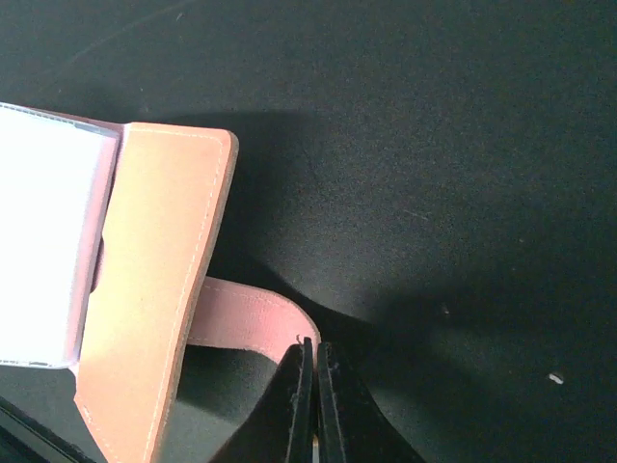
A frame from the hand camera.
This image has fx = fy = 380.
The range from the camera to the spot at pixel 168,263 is 11 centimetres.
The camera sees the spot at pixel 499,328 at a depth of 10 centimetres.
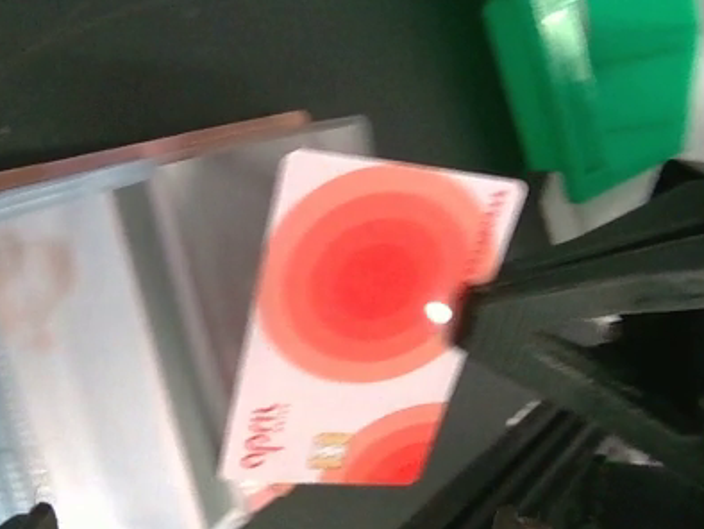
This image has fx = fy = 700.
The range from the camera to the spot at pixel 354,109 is 26 centimetres.
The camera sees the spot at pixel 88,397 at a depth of 14 centimetres.
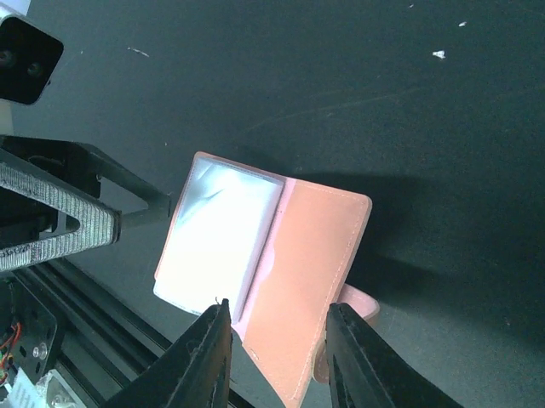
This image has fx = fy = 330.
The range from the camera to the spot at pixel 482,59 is 17 centimetres.
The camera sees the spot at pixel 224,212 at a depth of 21 centimetres.
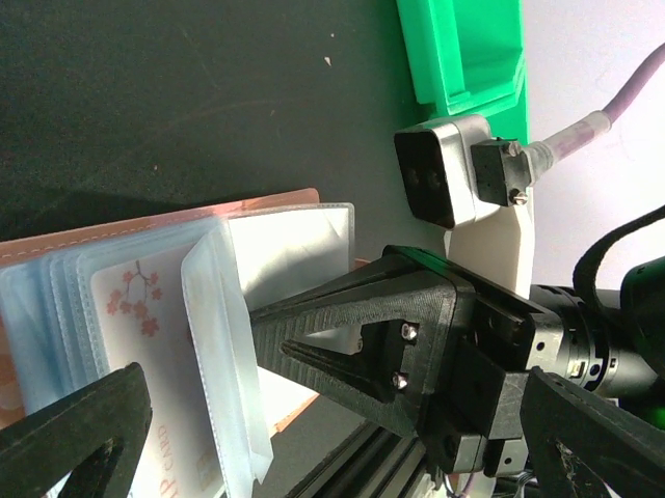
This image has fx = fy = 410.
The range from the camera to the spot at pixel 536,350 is 13 centimetres.
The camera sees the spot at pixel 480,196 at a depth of 15 centimetres.
